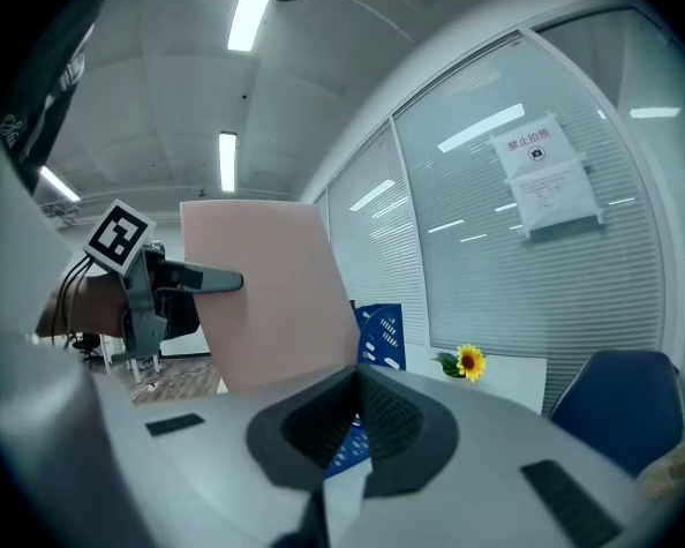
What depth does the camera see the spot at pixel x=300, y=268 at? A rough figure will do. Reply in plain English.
Maybe 27 cm.

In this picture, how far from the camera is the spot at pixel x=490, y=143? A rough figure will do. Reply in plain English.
It's about 53 cm away.

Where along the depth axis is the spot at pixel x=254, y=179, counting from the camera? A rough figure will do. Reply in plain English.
The depth is 333 cm.

